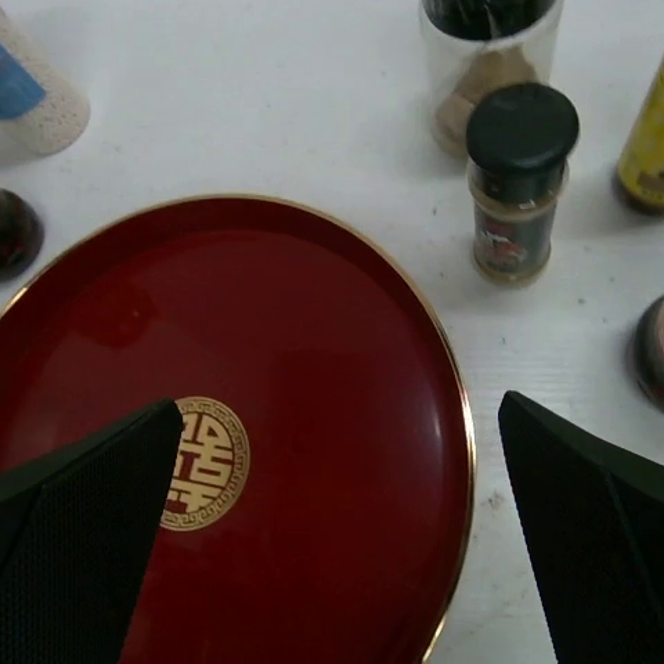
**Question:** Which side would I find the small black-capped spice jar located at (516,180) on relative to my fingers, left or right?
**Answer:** Right

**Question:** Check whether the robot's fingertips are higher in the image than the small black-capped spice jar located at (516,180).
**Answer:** No

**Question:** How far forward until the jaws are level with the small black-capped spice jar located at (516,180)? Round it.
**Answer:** 4 inches

